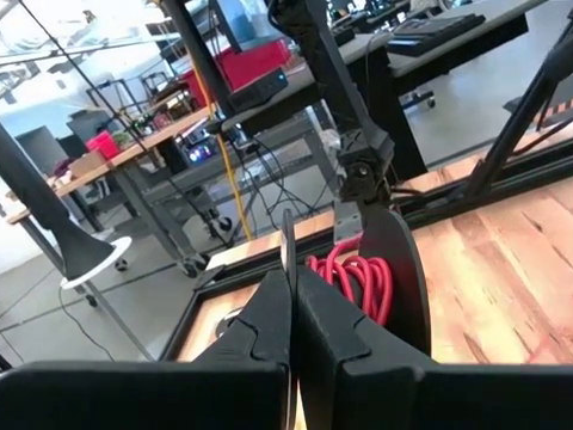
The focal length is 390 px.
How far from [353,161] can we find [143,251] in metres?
3.586

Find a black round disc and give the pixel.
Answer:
(405, 287)

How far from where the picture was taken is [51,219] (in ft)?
5.475

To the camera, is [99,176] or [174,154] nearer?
[99,176]

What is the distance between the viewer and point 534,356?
1.181 ft

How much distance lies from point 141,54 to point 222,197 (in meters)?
3.388

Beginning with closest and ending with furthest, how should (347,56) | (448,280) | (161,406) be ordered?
(161,406) → (448,280) → (347,56)

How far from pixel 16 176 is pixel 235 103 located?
121.2cm

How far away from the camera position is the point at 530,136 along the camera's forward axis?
68.6 centimetres

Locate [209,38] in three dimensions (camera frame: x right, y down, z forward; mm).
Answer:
(-202, -458, 992)

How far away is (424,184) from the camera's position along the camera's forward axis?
28.80 inches

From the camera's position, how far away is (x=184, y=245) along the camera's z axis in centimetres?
269.9

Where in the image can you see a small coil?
[350, 283]

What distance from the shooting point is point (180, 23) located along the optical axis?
3.081ft

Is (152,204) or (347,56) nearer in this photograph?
(347,56)

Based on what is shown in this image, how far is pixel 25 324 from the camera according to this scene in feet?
11.373

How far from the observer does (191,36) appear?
3.114 feet

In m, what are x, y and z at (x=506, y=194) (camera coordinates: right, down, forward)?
(0.317, -0.030, 0.582)

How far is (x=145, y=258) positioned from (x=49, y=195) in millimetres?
2022
